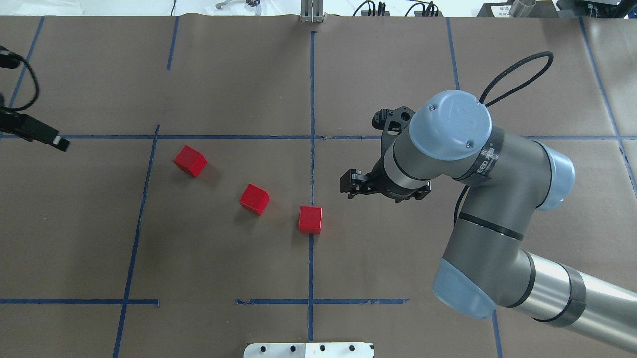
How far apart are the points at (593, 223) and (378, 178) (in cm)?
63.8
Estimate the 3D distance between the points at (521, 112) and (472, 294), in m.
0.720
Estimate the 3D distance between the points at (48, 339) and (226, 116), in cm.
62.3
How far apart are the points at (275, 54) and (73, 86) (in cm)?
55.3
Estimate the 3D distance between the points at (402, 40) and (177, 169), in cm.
72.0
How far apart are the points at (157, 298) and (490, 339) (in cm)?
71.7
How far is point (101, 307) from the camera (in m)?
0.745
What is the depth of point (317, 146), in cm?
88.6
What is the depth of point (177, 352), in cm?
71.4
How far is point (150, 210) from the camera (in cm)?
82.3
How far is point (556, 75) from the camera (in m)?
0.977
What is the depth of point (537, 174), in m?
0.388
